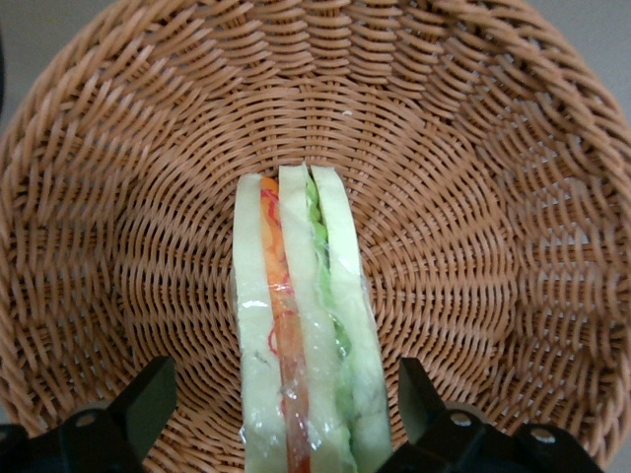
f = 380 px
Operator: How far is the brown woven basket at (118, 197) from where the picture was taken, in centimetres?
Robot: 20.1cm
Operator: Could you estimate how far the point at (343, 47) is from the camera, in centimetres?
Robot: 17.2cm
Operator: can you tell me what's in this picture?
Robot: a wrapped sandwich with orange and green fillings sits in a round brown wicker basket, with two black gripper fingers at the bottom edge.
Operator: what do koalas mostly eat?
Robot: koalas mostly eat eucalyptus leaves.
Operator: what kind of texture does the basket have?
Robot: woven wicker
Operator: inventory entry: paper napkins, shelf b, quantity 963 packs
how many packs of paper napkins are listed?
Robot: there are 963 packs of paper napkins listed.
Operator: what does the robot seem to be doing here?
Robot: picking up or placing a sandwich
